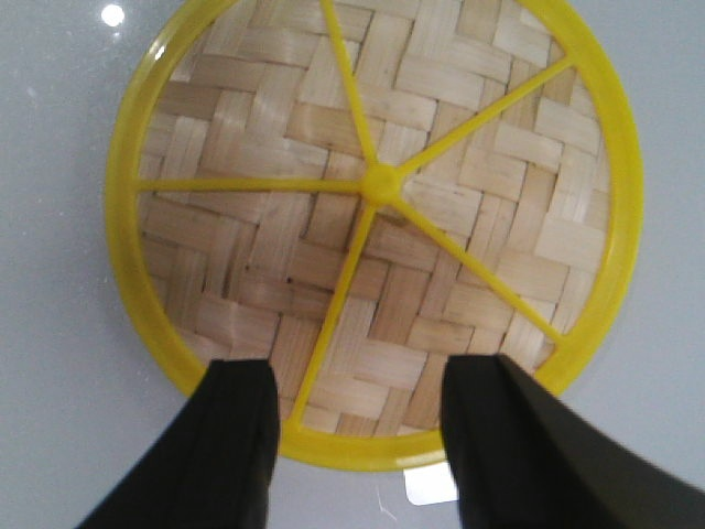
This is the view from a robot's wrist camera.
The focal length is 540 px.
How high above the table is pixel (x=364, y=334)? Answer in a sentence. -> Relative to the table, the height of pixel (x=364, y=334) is 3.5 centimeters.
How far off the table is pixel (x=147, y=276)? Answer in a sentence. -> Pixel (x=147, y=276) is 2.5 centimeters above the table.
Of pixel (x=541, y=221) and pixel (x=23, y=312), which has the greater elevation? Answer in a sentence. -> The one that's higher is pixel (x=541, y=221).
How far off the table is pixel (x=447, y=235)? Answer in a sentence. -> Pixel (x=447, y=235) is 3.8 centimeters above the table.
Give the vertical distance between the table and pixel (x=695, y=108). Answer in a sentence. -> Measured up from the table, pixel (x=695, y=108) is at 0.0 centimeters.
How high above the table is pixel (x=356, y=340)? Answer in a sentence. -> Pixel (x=356, y=340) is 3.4 centimeters above the table.
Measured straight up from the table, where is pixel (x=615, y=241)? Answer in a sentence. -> Relative to the table, the height of pixel (x=615, y=241) is 2.3 centimeters.
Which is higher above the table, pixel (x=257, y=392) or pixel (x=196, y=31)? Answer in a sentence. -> Of pixel (x=257, y=392) and pixel (x=196, y=31), pixel (x=257, y=392) is higher.
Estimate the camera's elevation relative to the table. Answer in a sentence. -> The camera is 24.1 centimeters above the table.
